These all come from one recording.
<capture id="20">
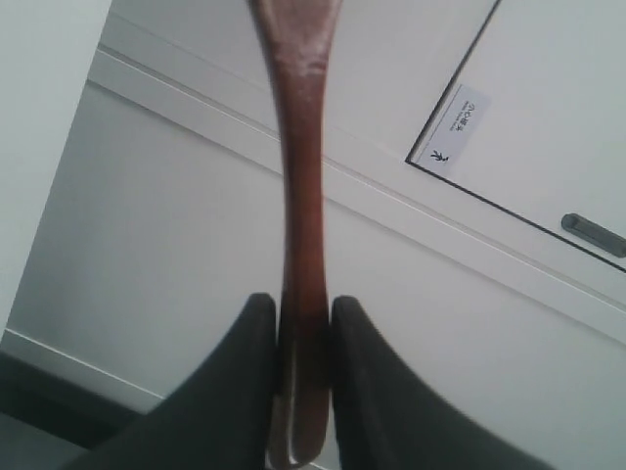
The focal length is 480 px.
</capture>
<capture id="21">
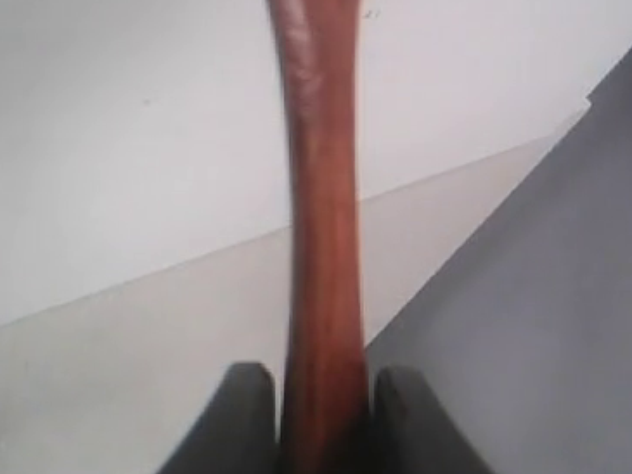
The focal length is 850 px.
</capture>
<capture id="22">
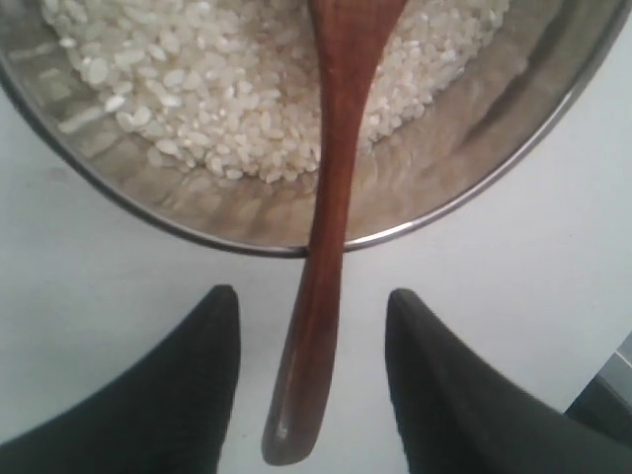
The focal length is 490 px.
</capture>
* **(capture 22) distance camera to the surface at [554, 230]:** 294 millimeters
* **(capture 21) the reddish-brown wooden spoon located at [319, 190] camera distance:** 104 millimeters
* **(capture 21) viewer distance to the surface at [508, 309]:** 1129 millimeters
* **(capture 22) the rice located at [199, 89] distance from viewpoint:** 111 millimeters
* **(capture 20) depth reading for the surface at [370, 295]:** 928 millimeters
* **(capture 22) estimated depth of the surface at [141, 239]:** 188 millimeters
